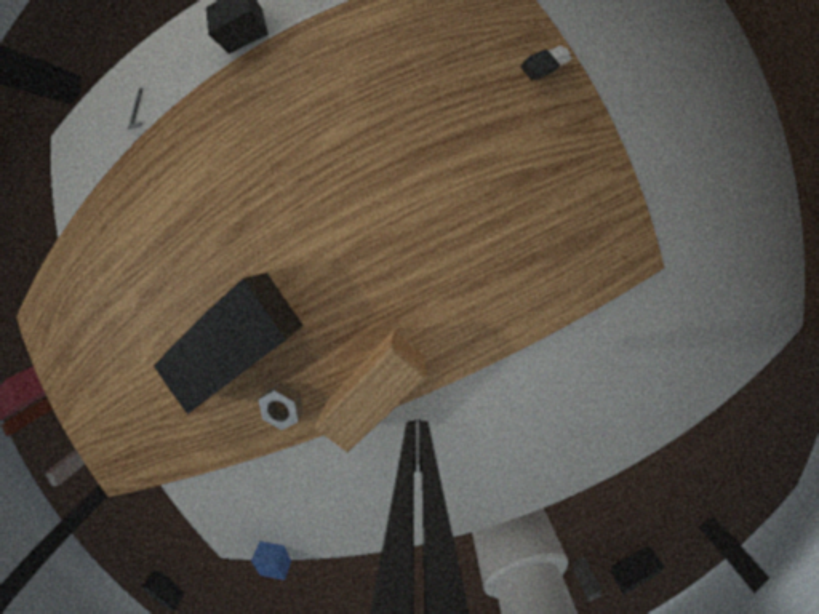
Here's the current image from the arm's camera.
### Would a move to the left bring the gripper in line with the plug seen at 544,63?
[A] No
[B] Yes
[A]

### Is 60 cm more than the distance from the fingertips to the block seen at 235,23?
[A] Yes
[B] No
[A]

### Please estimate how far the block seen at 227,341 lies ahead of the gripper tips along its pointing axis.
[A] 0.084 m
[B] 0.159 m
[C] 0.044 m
[C]

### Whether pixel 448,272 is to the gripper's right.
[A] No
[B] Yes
[B]

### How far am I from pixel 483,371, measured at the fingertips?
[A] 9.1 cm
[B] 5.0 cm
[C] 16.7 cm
[A]

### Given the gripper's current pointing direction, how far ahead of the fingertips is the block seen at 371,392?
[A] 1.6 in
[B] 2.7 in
[A]

